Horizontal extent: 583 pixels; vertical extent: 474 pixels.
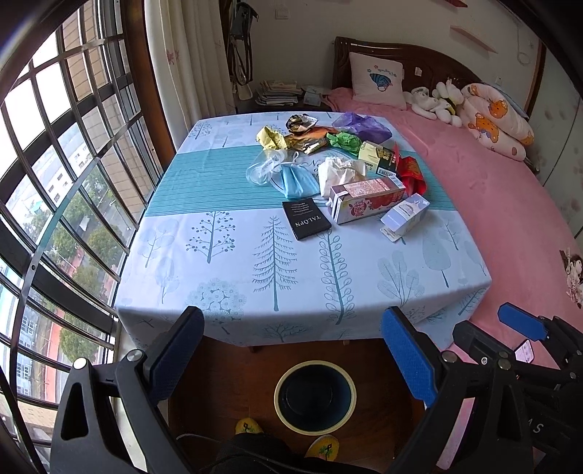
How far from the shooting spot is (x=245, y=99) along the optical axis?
1.054 m

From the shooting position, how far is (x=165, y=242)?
0.345 m

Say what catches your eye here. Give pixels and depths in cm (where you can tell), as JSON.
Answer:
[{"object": "barred window", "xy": [55, 182]}, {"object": "pink juice carton", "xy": [364, 201], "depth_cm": 33.6}, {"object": "table", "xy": [226, 277], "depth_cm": 30.8}, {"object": "blue face mask", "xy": [295, 181], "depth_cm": 39.9}, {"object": "dark bin", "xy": [315, 396], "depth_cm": 72.7}, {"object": "pale blue carton", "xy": [405, 215], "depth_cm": 33.0}]

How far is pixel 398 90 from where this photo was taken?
1.064m

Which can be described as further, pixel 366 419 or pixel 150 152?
pixel 150 152

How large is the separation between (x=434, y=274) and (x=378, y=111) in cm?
110.5

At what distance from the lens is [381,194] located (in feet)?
1.109

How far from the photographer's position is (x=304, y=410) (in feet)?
2.275

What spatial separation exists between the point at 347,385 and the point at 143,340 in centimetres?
57.2

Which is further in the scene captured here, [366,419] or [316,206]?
[366,419]

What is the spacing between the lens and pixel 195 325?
0.341ft

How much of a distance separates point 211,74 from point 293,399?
1.375 meters

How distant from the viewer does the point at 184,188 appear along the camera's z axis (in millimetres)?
426

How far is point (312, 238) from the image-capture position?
347 mm

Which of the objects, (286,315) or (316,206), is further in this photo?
(316,206)

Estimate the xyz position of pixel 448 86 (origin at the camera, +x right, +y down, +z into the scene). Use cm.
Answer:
(118.9, -120.7, 103.9)

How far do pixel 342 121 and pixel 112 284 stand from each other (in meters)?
0.861

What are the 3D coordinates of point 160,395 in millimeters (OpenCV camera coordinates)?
(-52, 59, 63)
